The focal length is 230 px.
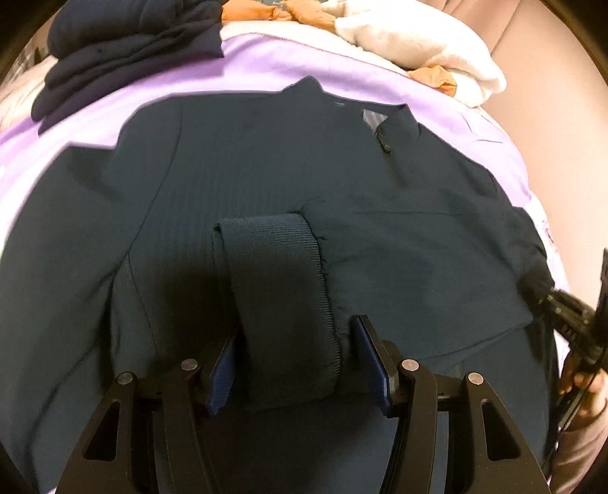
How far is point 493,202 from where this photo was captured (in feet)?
0.700

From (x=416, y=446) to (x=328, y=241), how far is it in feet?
0.326

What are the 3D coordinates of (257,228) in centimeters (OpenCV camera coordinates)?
(-2.2, -1.5, 10.9)

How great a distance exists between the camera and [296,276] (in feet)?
0.352

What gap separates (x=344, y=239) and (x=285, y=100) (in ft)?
0.496

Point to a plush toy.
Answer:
(418, 53)

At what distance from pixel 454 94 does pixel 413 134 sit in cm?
30.3

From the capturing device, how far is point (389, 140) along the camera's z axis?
0.207 meters

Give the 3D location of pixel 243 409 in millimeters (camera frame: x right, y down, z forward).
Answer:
(-28, 70, 92)

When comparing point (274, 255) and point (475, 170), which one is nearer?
point (274, 255)

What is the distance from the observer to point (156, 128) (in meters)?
0.122

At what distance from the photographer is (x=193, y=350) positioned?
0.094 metres

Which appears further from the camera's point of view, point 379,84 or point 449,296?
point 379,84

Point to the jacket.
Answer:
[235,182]

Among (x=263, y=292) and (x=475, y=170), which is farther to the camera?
(x=475, y=170)

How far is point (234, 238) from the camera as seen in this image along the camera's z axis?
0.344 feet

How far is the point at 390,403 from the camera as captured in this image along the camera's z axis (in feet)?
0.209

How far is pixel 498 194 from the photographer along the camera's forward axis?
0.772 feet

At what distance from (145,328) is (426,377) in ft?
0.393
